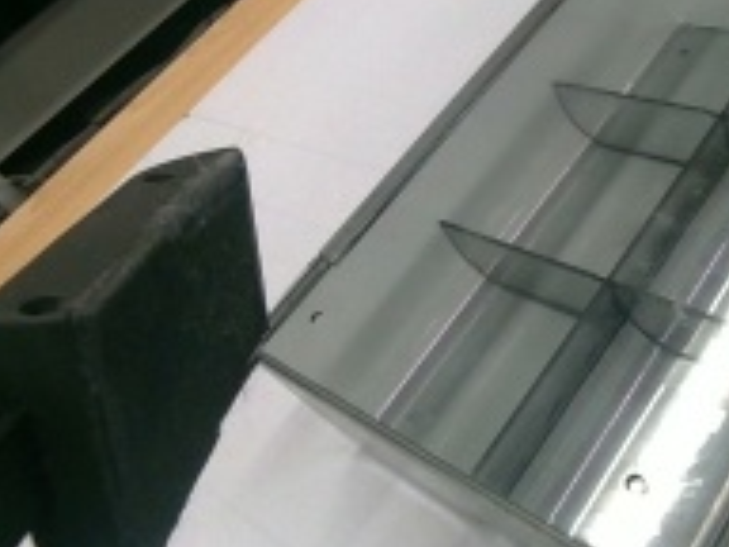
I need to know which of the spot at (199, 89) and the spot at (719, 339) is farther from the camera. the spot at (199, 89)
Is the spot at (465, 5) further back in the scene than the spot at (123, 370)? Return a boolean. true
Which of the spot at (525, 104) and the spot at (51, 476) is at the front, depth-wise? the spot at (51, 476)
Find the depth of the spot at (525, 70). approximately 9.5 in
